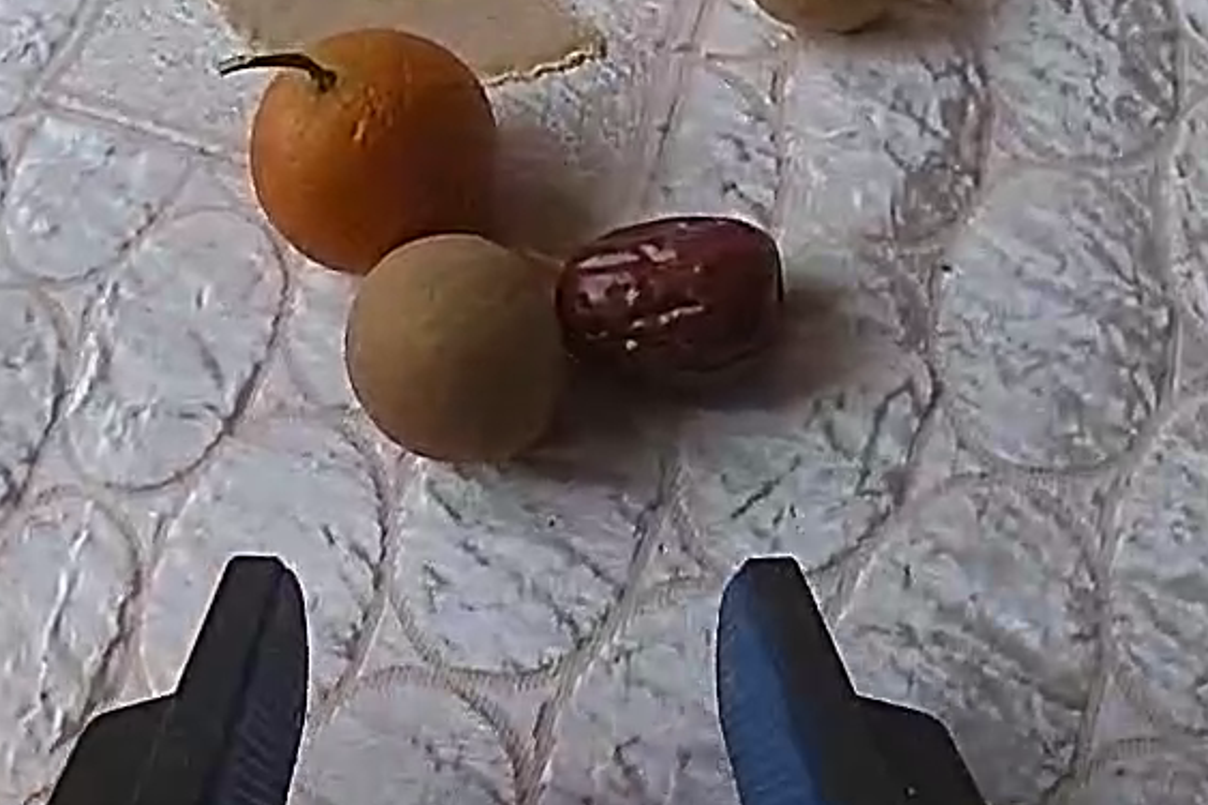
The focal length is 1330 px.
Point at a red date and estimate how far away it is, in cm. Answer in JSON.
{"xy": [687, 295], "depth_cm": 15.4}
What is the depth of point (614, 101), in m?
0.190
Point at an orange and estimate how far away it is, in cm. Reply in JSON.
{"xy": [376, 121], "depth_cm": 16.2}
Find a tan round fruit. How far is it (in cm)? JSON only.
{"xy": [449, 325], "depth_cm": 15.2}
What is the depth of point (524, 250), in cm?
18.1
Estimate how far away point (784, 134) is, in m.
0.182
